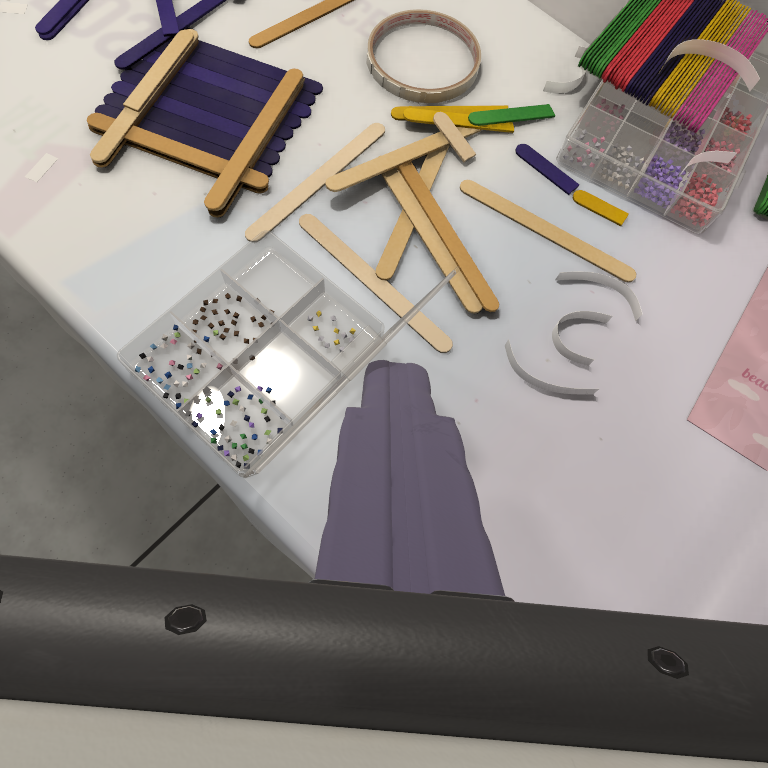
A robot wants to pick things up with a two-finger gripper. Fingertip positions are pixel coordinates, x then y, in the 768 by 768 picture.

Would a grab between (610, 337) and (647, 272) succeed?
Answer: No

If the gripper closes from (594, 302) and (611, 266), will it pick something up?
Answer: Yes

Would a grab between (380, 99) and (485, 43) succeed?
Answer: Yes

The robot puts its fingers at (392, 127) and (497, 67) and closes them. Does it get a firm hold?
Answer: No

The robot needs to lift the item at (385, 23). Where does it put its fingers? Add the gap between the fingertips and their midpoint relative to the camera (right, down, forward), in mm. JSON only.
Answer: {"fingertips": [[354, 47], [491, 69]], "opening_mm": 90, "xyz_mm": [25, -211, 375]}

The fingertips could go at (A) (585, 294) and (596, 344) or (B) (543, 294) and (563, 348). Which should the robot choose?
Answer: A

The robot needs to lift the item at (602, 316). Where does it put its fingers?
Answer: [[578, 297], [586, 340]]

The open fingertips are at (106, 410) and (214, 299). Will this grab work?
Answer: Yes

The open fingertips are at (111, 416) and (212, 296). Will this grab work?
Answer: Yes

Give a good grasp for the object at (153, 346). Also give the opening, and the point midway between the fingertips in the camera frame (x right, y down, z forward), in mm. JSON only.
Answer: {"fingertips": [[105, 369], [220, 331]], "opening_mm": 57, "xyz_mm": [-110, -17, 289]}

